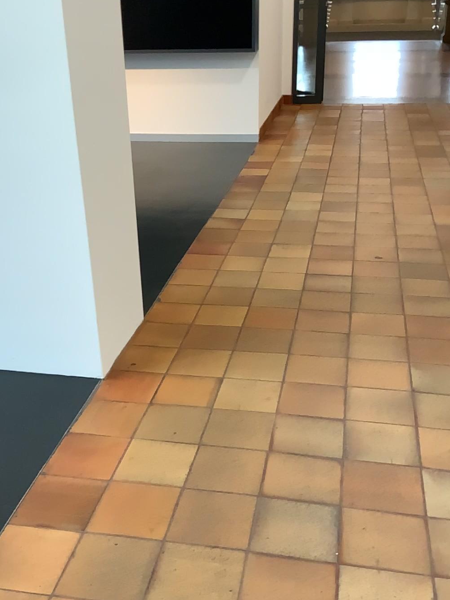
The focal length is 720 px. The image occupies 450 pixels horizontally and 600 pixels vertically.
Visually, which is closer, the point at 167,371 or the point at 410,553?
the point at 410,553

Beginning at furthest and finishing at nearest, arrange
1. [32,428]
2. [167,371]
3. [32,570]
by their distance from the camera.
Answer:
[167,371] → [32,428] → [32,570]

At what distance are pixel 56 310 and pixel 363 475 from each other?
1374 millimetres

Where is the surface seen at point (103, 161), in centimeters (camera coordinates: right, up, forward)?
(-48, 55, 286)

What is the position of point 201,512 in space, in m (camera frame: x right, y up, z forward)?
(-0.07, -0.66, 2.18)

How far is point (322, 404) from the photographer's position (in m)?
2.75

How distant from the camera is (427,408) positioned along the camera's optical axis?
2714 millimetres

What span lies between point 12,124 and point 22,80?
0.16 metres

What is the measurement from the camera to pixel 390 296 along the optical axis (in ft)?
12.1

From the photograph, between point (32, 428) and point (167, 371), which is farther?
point (167, 371)

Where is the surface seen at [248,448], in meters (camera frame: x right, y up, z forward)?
(0.08, -0.52, 2.49)

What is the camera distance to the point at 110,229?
2.97 m

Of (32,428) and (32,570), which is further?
(32,428)

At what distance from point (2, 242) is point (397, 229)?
2.73m

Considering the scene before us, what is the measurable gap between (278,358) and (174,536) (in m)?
1.18

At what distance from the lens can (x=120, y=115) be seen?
298 cm

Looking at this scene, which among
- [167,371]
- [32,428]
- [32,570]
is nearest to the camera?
[32,570]

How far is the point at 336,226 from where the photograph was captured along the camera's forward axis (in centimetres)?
476

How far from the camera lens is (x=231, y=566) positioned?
1.97m

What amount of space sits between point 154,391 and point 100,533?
83 centimetres

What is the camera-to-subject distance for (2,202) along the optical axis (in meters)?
2.74

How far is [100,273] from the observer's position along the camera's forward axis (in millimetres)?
2887

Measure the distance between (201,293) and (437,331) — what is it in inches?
47.7
